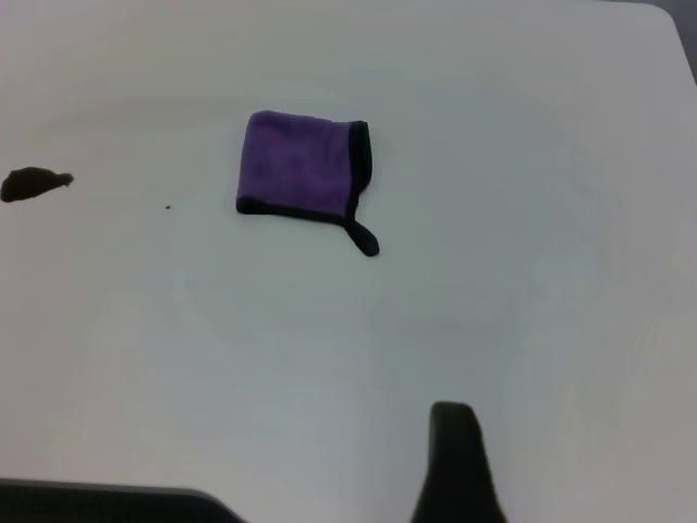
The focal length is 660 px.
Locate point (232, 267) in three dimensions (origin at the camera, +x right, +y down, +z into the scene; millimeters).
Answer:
(-94, 0, 565)

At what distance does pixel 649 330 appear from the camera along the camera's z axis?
53.8 cm

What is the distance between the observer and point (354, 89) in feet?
2.257

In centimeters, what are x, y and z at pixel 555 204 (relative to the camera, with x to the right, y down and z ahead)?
(19.5, -5.8, 60.8)

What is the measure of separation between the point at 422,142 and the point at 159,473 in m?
0.382

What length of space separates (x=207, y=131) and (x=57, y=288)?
0.209 m

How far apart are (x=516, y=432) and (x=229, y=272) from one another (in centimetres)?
26.3

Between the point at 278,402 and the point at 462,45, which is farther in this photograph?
the point at 462,45

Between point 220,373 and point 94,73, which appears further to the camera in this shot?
point 94,73

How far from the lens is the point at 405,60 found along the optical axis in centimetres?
71.4

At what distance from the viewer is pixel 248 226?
590mm

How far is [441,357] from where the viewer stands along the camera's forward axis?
1.711ft

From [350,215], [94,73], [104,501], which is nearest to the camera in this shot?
[104,501]

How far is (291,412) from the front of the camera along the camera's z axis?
1.625 feet

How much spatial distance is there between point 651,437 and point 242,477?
29.8 centimetres

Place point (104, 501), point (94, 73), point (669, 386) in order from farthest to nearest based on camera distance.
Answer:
point (94, 73), point (669, 386), point (104, 501)

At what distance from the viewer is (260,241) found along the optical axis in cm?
58.1

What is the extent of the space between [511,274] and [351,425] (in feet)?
0.630

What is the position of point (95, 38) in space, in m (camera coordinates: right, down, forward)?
(-0.269, -0.249, 0.727)

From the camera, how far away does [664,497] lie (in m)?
0.466

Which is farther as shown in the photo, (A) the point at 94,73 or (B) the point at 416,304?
(A) the point at 94,73

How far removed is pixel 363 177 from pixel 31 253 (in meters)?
0.297

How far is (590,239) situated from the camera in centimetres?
58.7
